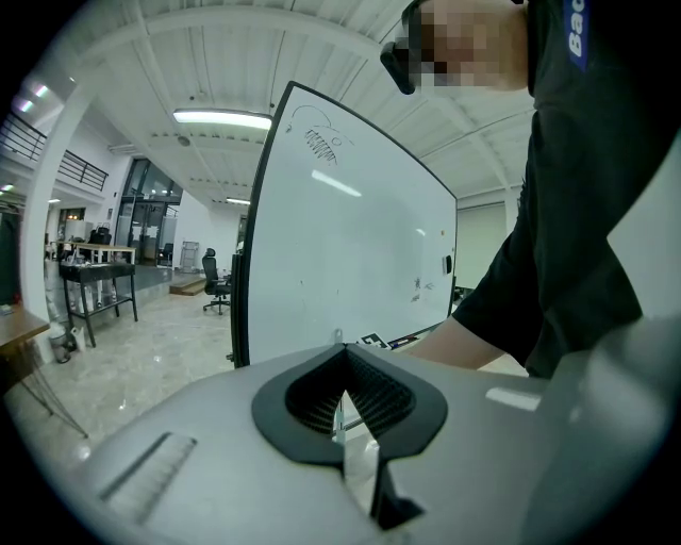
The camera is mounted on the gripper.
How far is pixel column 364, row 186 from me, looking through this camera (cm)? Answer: 50.4
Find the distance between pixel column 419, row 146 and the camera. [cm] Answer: 184.4
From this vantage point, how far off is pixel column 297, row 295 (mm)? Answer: 411
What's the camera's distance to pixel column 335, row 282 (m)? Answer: 0.471
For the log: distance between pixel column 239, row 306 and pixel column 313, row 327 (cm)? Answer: 20.6
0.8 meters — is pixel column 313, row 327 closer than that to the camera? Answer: Yes.
